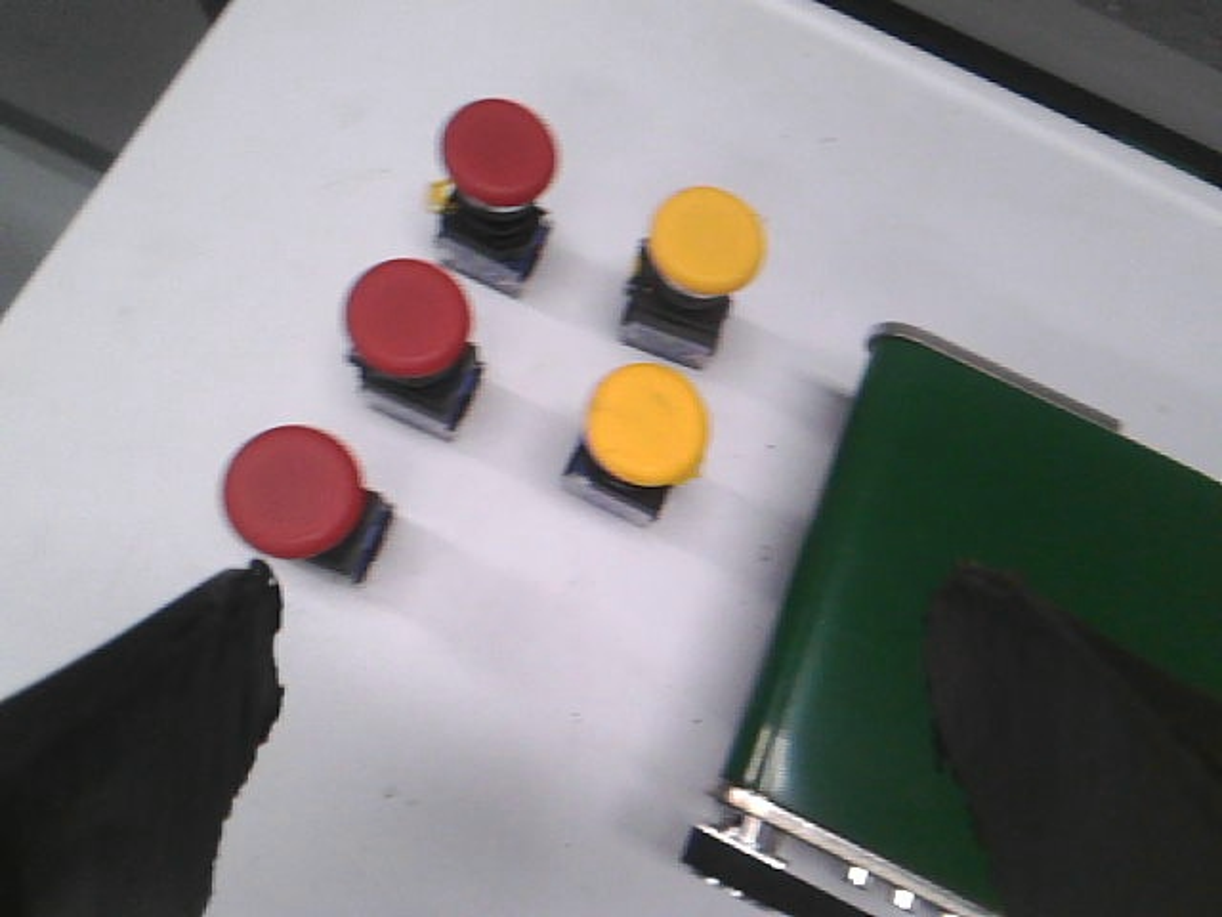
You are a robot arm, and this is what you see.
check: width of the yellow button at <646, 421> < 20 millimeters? no
